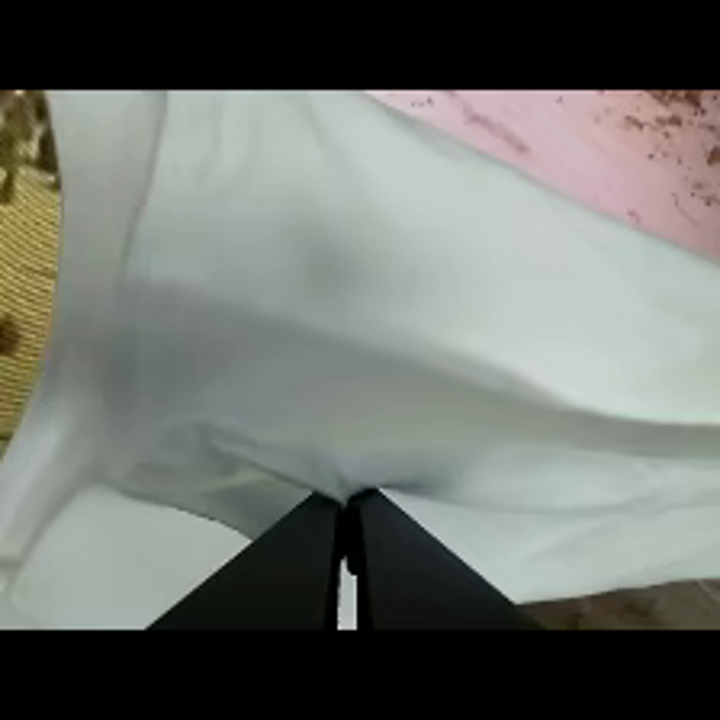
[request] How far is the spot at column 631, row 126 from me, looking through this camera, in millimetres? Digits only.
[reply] 297
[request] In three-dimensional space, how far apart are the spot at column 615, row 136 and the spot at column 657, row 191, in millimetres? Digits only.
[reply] 37
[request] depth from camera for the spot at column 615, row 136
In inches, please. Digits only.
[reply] 11.6
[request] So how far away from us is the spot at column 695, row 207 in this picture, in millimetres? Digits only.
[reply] 332
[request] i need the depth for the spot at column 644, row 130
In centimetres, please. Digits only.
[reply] 30.1
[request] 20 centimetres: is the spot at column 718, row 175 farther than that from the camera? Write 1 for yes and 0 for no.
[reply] 1
